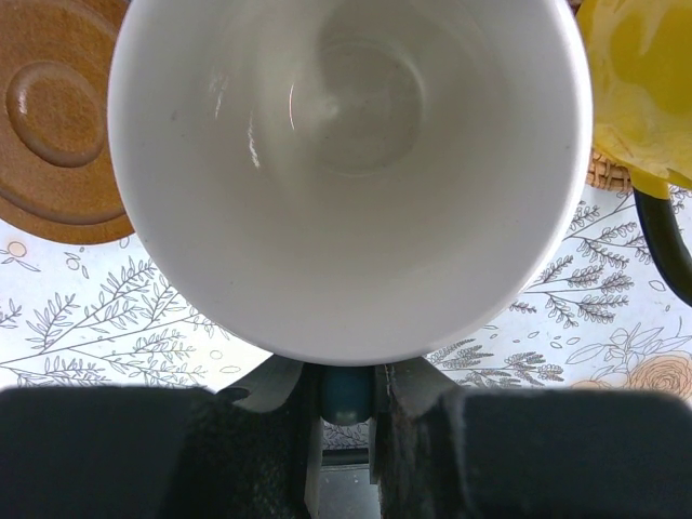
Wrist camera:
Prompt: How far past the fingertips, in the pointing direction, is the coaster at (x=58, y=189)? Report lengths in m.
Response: 0.059

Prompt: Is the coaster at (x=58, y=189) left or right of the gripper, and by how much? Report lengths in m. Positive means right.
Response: -0.125

